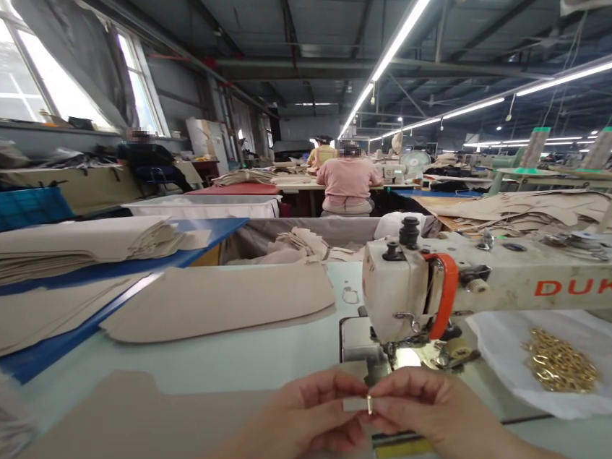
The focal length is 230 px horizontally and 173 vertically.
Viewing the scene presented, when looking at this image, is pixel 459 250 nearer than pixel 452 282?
No

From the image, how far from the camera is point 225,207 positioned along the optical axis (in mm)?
1400

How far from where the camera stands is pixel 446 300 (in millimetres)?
147

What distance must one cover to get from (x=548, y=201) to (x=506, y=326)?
0.793 m

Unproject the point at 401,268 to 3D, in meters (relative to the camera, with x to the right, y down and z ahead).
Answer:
(0.079, 0.044, 0.183)

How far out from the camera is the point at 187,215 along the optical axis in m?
1.435

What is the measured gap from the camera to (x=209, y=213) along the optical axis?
4.596 ft

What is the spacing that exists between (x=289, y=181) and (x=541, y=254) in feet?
6.393

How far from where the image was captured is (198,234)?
2.647 ft

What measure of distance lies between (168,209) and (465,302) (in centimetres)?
155.1

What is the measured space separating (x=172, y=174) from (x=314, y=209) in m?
2.333

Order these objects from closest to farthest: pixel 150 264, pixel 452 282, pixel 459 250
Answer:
pixel 452 282 < pixel 459 250 < pixel 150 264

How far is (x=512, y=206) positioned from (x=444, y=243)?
90.5cm

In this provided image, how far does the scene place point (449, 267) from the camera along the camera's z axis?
5.56 inches

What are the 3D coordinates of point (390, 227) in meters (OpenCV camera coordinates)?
(0.382, -0.012, 1.006)

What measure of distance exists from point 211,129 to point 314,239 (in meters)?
6.489

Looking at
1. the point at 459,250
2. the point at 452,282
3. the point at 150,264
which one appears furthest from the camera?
the point at 150,264

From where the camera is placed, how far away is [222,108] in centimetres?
620.1

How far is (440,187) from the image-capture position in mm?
1760

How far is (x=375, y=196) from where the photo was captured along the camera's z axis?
1987mm

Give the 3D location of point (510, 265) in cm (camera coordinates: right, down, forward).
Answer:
(17.7, 4.4, 16.6)
